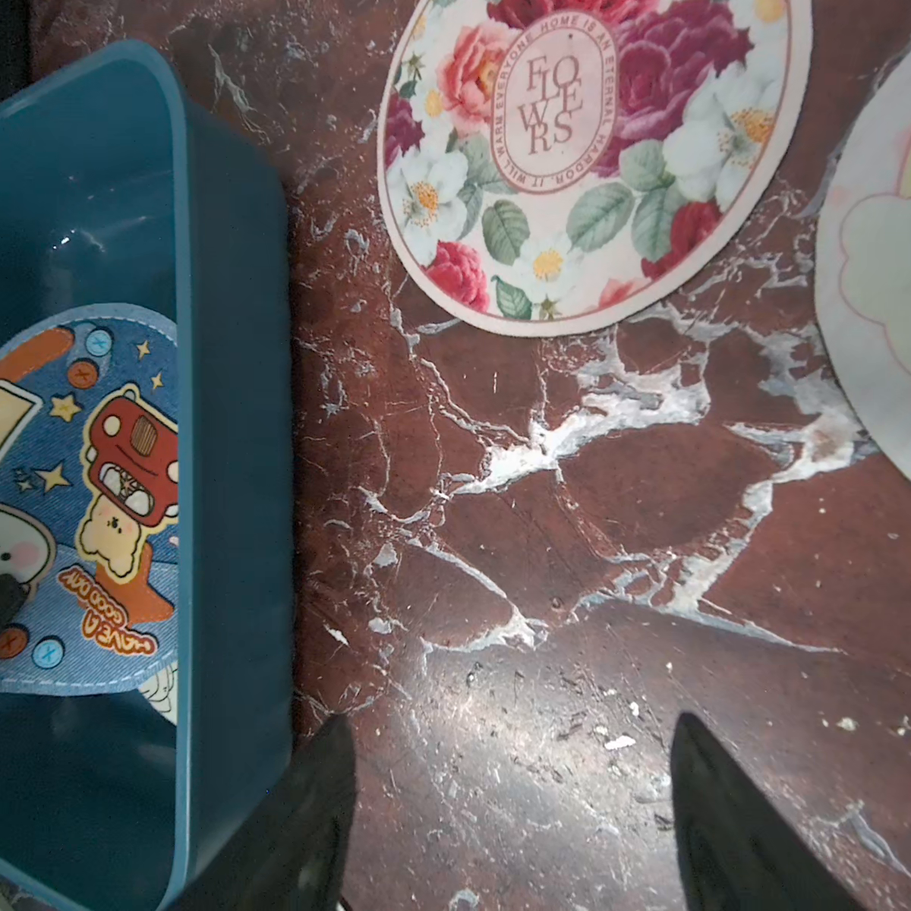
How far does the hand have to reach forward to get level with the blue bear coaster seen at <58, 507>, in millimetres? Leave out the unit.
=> 148
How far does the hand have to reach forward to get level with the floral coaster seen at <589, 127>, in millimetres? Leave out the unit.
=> 173
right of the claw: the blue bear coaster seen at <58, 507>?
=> no
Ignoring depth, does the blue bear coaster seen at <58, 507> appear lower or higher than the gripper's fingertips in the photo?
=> higher
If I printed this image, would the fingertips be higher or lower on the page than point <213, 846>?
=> higher
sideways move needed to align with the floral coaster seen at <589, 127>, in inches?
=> 1.2 right
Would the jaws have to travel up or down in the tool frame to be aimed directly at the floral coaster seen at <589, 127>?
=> up
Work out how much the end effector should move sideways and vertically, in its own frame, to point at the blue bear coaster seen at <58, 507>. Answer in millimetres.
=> 222 left, 49 down
